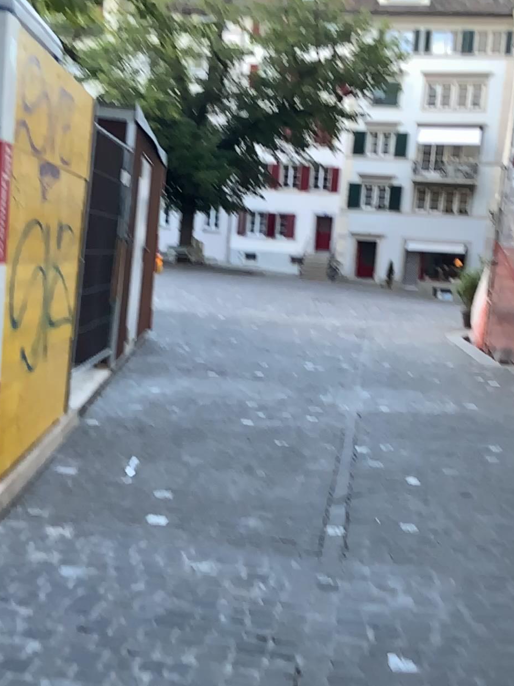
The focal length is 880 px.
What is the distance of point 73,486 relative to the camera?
4.71 metres

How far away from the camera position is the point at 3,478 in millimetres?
4181

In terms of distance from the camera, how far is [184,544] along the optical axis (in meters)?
4.05

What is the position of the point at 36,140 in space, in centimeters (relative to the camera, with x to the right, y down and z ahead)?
(-114, -104, 456)

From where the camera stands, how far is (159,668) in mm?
2712

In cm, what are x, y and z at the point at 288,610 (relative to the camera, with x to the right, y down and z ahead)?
(11, 96, 316)

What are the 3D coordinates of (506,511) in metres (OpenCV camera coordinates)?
(1.24, 0.84, 4.34)

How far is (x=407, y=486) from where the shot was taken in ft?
15.8

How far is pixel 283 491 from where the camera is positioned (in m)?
4.94

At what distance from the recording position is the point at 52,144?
459 centimetres

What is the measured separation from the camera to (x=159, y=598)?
3.29 metres

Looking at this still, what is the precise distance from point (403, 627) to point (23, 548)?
1.63 meters

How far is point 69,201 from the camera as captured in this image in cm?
476
